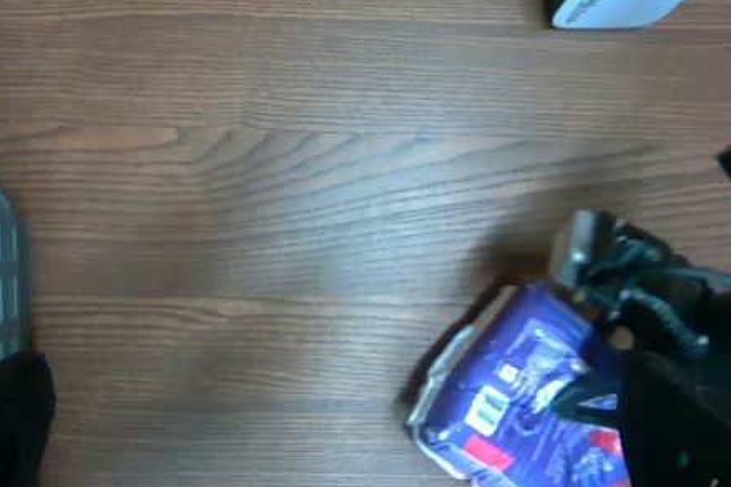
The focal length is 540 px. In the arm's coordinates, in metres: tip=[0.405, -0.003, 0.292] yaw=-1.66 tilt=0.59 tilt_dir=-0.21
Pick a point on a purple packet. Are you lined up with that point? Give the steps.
Purple packet: pixel (484, 426)
Going straight down, the gripper lands at: (292, 291)
Gap right in the image ≈ 0.117 m
Gap up in the image ≈ -0.078 m
Image right, in the arm's axes = (cos(yaw), sin(yaw)) = (cos(-1.66), sin(-1.66)) = (-0.089, -0.996)
Image up, in the arm's axes = (-sin(yaw), cos(yaw)) = (0.996, -0.089)
Move = gap right · image right + gap up · image up = 0.117 · (-0.089, -0.996) + (-0.078) · (0.996, -0.089) = (-0.088, -0.110) m
Target = tip + move = (0.405, -0.003) + (-0.088, -0.110) = (0.317, -0.113) m
Length of the move = √((-0.088)² + (-0.110)²) = 0.141 m
Lined up (within 0.02 m)? 0.141 ≥ 0.02, so no
